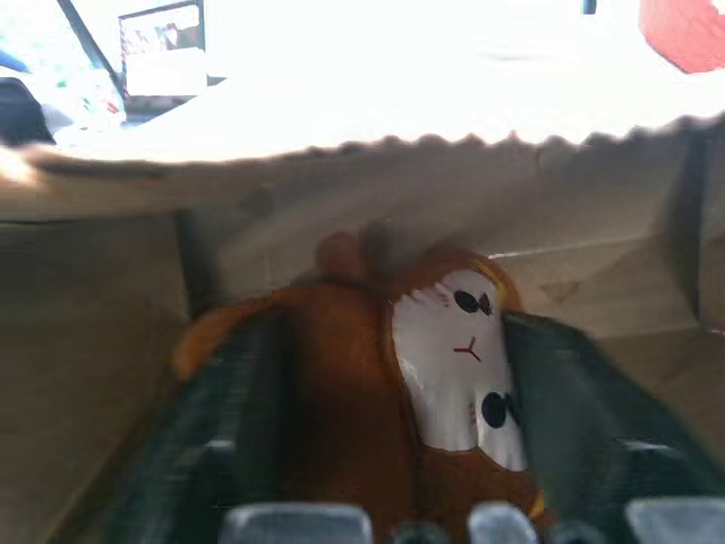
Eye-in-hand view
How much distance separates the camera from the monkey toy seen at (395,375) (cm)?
Somewhere near 9.0 cm.
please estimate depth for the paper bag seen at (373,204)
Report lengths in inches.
Roughly 4.5 in.
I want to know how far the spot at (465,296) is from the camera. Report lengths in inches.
It's 3.9 in away.
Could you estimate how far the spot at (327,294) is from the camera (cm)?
Roughly 10.3 cm from the viewpoint.
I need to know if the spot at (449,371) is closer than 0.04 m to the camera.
nope
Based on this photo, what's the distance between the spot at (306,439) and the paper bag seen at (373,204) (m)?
About 0.058 m, straight-line.
